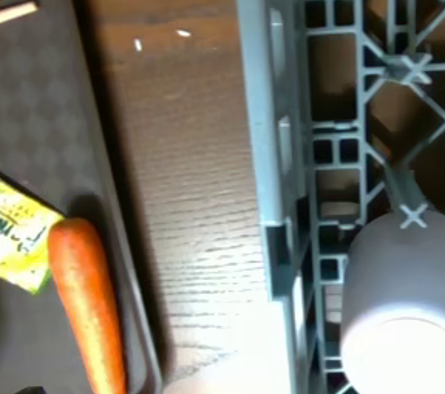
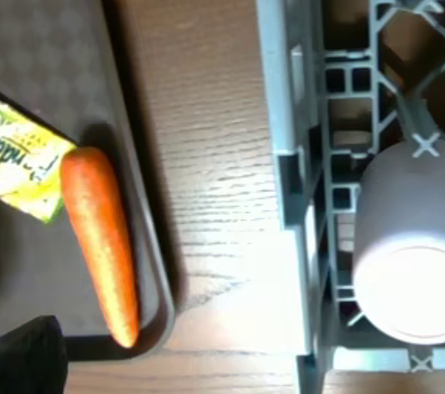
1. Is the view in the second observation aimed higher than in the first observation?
no
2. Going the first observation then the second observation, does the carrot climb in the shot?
yes
